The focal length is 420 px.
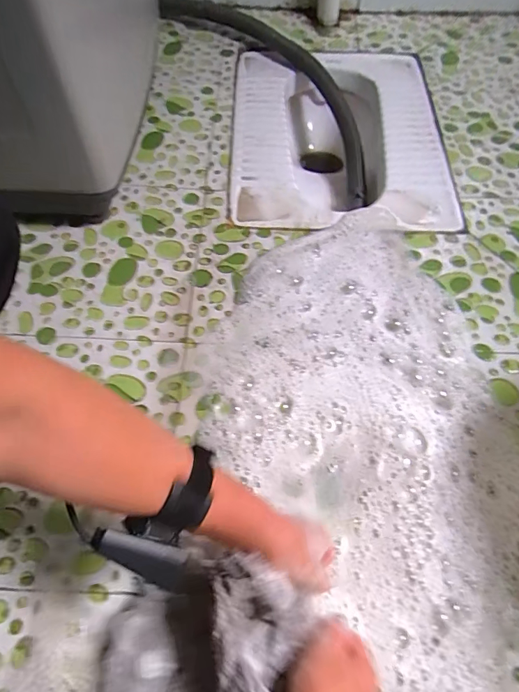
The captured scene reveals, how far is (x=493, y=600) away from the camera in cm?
43.3

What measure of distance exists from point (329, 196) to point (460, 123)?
0.928 feet

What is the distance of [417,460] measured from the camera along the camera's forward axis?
49.9 centimetres

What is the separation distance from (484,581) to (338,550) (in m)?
0.152

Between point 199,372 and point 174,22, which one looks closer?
point 199,372

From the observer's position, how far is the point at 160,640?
38.4 centimetres

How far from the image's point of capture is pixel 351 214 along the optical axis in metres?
0.708

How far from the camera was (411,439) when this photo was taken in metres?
0.511

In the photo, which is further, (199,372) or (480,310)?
(480,310)

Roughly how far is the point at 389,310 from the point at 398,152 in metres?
0.369

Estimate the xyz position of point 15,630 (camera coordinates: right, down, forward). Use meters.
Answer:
(-0.242, 0.283, 0.418)

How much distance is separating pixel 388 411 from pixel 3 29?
0.579 m

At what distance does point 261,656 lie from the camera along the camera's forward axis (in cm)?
34.0

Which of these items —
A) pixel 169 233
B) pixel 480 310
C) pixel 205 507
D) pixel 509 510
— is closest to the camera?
pixel 205 507

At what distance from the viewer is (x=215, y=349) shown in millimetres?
572

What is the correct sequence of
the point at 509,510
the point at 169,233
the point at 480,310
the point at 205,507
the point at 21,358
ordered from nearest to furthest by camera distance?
the point at 21,358 → the point at 205,507 → the point at 509,510 → the point at 480,310 → the point at 169,233

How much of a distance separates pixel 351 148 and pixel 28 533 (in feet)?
2.645

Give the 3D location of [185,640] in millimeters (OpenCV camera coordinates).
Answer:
(-69, 275, 393)

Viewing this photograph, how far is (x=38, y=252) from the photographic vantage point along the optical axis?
637mm

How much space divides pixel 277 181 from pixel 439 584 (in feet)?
2.086

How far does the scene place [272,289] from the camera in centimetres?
61.5

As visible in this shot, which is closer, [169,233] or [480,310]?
[480,310]

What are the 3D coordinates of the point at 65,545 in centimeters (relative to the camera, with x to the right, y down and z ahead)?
(-20.7, 21.3, 44.9)
